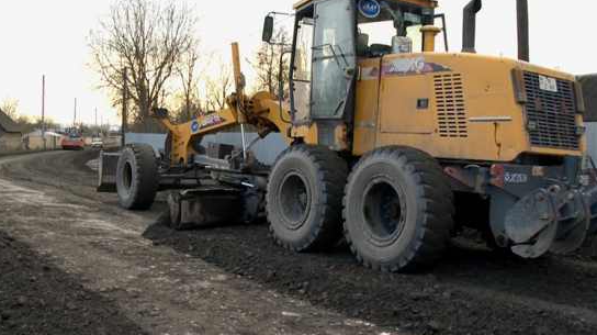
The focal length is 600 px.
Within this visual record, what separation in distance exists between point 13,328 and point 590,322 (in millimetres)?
4394

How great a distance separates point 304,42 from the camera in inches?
313

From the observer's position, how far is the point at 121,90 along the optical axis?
41294 mm

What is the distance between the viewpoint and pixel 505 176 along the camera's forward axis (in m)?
5.62

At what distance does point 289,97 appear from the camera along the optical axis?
8368mm

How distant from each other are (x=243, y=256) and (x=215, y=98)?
33214 millimetres

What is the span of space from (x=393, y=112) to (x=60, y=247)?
14.6 ft

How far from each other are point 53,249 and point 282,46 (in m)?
3.88

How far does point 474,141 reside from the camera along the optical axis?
593cm

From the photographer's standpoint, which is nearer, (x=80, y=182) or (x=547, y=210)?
(x=547, y=210)

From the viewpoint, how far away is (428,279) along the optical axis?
5.78 m

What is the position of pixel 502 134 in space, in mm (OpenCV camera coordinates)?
(1958, -317, 5776)

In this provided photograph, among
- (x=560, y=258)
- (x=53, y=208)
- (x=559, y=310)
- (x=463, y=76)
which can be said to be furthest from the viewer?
(x=53, y=208)

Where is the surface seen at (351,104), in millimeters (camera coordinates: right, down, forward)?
(633, -744, 7165)

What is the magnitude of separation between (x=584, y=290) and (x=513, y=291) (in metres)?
0.70

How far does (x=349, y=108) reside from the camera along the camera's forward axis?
282 inches

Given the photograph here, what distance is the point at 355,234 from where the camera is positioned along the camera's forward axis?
6.40 metres

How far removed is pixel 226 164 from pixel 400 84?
4.38m

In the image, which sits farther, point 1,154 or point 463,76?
point 1,154

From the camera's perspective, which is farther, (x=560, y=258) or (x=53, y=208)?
(x=53, y=208)

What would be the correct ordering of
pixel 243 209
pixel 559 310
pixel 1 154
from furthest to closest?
pixel 1 154 → pixel 243 209 → pixel 559 310

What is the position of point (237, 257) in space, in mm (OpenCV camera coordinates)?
(-707, 1044, 7054)

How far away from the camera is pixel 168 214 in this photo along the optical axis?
8.95 m
